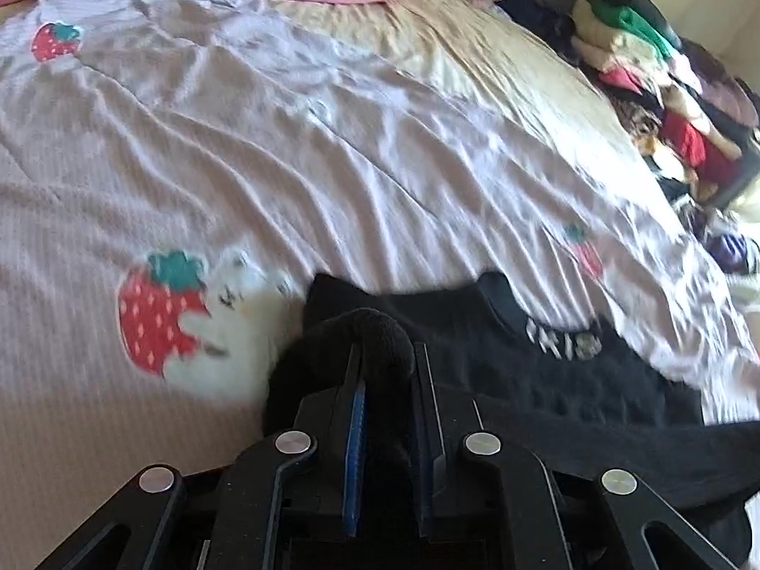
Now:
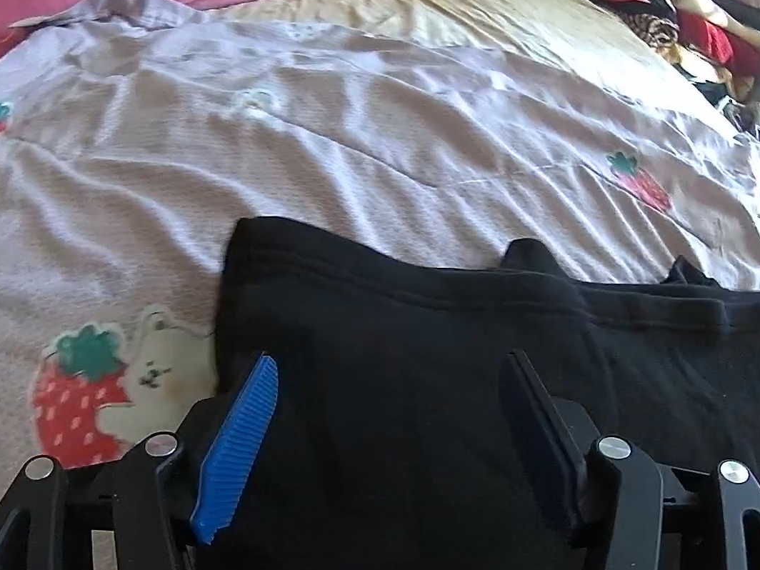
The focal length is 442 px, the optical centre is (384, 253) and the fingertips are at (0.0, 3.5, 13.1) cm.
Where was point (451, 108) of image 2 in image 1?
[456, 156]
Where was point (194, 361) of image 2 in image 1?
[263, 294]
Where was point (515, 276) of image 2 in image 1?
[481, 296]
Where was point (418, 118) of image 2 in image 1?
[431, 158]
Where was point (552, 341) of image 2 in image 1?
[494, 359]
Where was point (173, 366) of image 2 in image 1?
[246, 295]
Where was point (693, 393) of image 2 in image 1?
[597, 426]
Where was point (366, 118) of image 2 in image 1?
[394, 147]
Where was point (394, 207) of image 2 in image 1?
[405, 223]
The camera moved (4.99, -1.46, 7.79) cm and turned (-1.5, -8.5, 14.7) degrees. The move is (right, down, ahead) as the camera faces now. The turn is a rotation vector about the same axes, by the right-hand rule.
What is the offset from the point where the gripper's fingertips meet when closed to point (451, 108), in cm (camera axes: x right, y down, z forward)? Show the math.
Same point in image 1: (456, 156)
Lens distortion: small
With the camera's turn undone = (456, 156) rotated by (1.5, 8.5, -14.7) degrees = (495, 116)
Shift in x = 495 − 451 = 44 px
Pixels from centre = 495 − 384 = 111 px
Depth = (focal length × move right − pixels from centre × move ahead) ÷ shift = (442 × 4.99 − 111 × 7.79) ÷ 44 = (2205.58 − 864.69) ÷ 44 = 1340.89 ÷ 44 = 30.5 cm
Right of the camera ≈ 4.9 cm
Down from the camera ≈ -10.5 cm
Offset = (right, down, depth) − fingertips = (4.9, -10.5, 30.5) − (0.0, 3.5, 13.1) = (4.9, -14.0, 17.4) cm
Would the fingertips close on that exact spot? no
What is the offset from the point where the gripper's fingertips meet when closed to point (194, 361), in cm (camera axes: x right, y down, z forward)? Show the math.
Same point in image 1: (263, 294)
Lens distortion: too large to triangulate
Estimated depth ≈ 15.8 cm
Right of the camera ≈ -7.5 cm
Down from the camera ≈ 4.2 cm
Offset = (right, down, depth) − fingertips = (-7.5, 4.2, 15.8) − (0.0, 3.5, 13.1) = (-7.5, 0.7, 2.7) cm
Would the fingertips close on that exact spot? no
